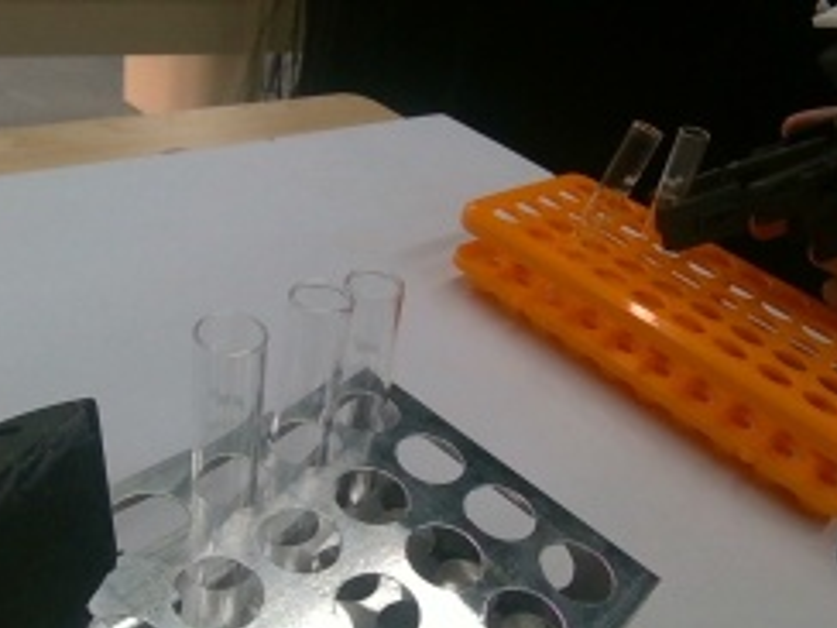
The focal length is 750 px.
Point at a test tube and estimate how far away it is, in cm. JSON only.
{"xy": [375, 286], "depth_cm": 18.6}
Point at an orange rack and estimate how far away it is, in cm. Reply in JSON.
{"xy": [722, 344], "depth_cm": 34.8}
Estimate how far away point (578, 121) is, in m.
1.208
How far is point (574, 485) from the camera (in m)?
0.319
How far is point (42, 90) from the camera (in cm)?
208.0
